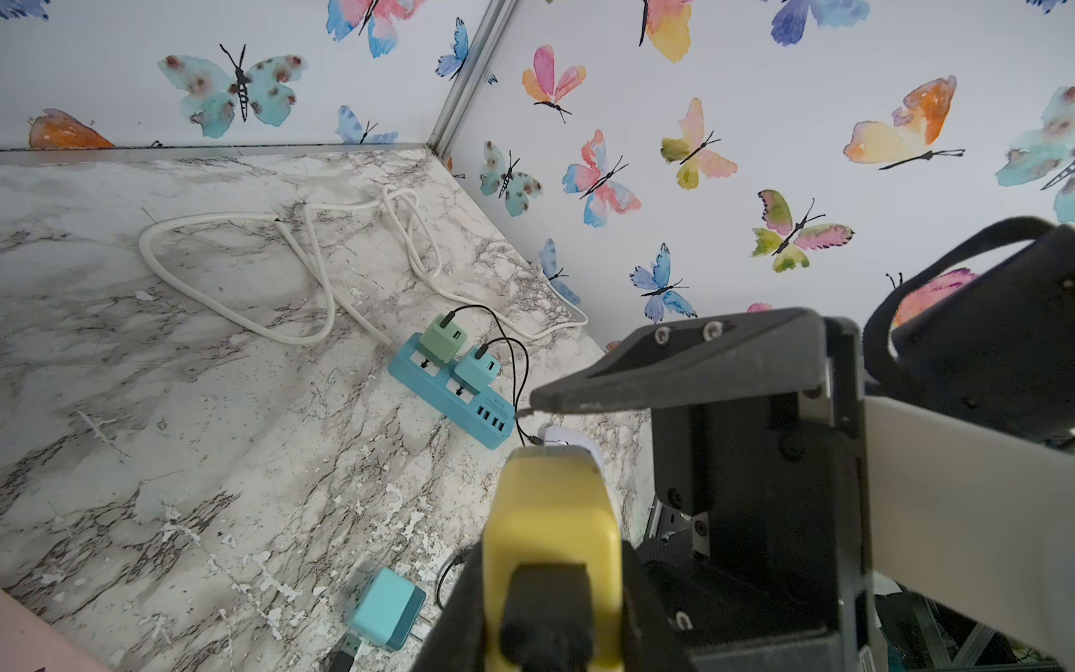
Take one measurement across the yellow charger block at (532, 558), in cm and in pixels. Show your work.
Actual size ≈ 2.6 cm
Endpoints: (482, 559), (621, 558)
Size in the image = √((621 - 482)² + (559 - 558)²) = 139 px
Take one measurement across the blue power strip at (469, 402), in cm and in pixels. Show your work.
Actual size ≈ 15.9 cm
Endpoints: (399, 349), (510, 433)
Size in the image = √((510 - 399)² + (433 - 349)²) = 139 px
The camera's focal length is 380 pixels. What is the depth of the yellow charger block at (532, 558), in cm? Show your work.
Distance from the camera = focal length × actual size / size in the image = 380 × 2.6 / 139 = 7.1 cm
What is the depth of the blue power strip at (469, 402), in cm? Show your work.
Distance from the camera = focal length × actual size / size in the image = 380 × 15.9 / 139 = 43.5 cm
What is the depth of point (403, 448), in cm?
39.7
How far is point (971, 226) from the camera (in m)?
0.51
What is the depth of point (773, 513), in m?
0.11
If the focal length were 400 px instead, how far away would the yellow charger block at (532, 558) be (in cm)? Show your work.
Distance from the camera = focal length × actual size / size in the image = 400 × 2.6 / 139 = 7.5 cm
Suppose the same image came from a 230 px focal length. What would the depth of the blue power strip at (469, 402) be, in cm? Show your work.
Distance from the camera = focal length × actual size / size in the image = 230 × 15.9 / 139 = 26.3 cm
